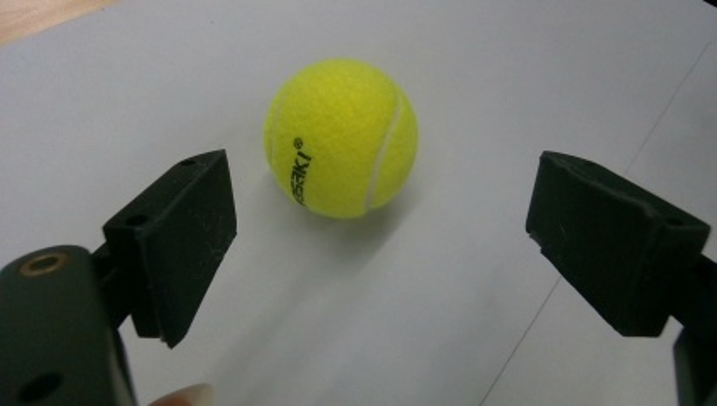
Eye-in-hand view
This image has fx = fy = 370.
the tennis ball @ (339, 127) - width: 2.4 inches.
